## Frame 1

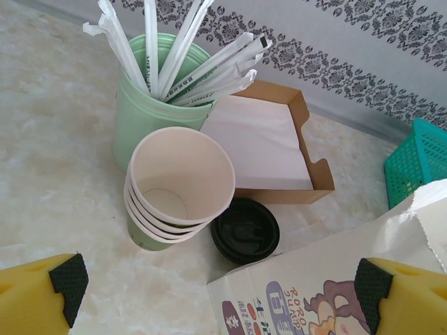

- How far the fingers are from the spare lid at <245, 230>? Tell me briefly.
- Distance from the fingertips to the spare lid at <245, 230>: 28.5cm.
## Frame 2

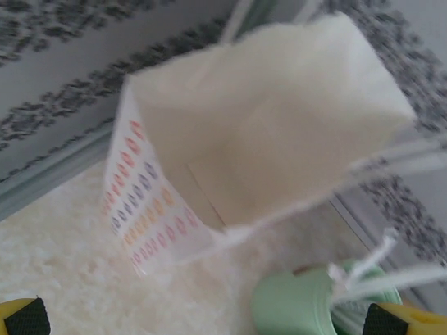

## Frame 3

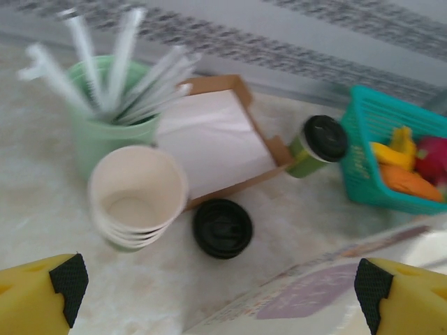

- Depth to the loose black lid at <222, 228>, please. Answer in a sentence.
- Relative to the camera, the loose black lid at <222, 228> sits at a depth of 41.6cm.
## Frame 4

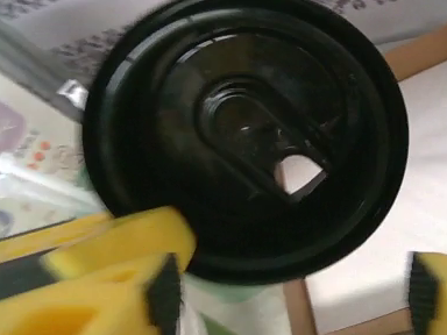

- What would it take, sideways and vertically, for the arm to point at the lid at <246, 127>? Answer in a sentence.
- The planar move that aligns the end effector with the lid at <246, 127> is 1.5cm to the left and 0.1cm up.
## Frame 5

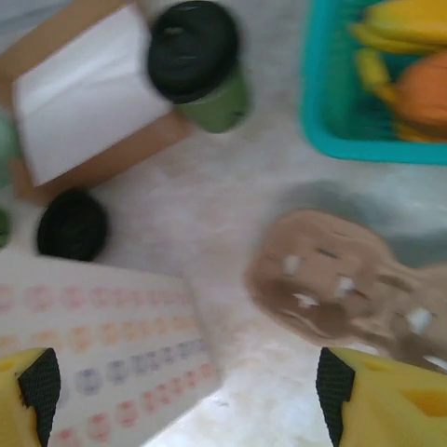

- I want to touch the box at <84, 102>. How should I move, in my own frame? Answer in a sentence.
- In gripper coordinates, the offset from the fingertips to the box at <84, 102> is 12.5cm to the left, 1.5cm up and 40.5cm forward.
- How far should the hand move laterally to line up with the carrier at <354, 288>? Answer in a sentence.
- The left/right displacement of the carrier at <354, 288> relative to the tool tip is 14.5cm to the right.
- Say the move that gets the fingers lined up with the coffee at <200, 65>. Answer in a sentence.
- The end effector points straight at the coffee at <200, 65> after shifting 1.1cm to the right and 6.2cm up.
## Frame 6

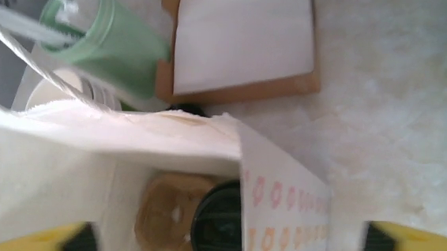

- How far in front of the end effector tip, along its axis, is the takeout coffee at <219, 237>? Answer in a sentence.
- Along the tool axis, the takeout coffee at <219, 237> sits beyond the tool tip by 12.0cm.
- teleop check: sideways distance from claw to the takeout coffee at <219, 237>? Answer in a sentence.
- The left-right offset of the takeout coffee at <219, 237> with respect to the end effector is 0.8cm to the left.
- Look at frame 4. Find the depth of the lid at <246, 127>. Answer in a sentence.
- The camera sees the lid at <246, 127> at a depth of 14.8cm.
